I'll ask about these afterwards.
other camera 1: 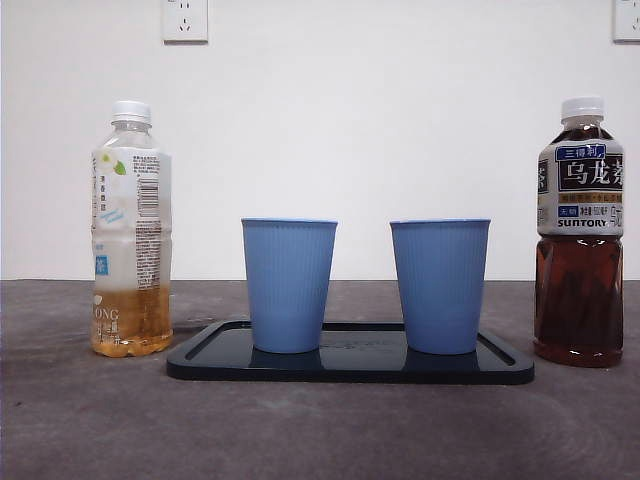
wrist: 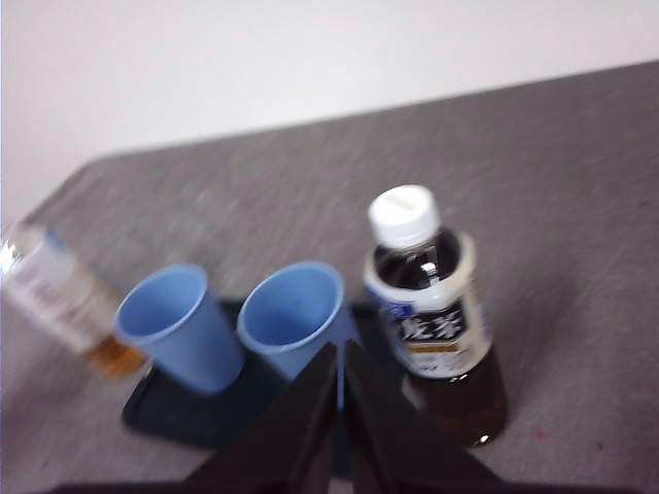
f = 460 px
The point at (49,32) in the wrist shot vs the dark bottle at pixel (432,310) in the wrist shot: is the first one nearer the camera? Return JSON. {"answer": false}
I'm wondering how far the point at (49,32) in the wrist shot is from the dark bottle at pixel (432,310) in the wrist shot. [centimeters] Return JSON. {"answer_cm": 91.1}
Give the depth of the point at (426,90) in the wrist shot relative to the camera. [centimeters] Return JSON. {"answer_cm": 72.1}
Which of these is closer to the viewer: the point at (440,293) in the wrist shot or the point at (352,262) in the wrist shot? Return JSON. {"answer": "point at (440,293) in the wrist shot"}
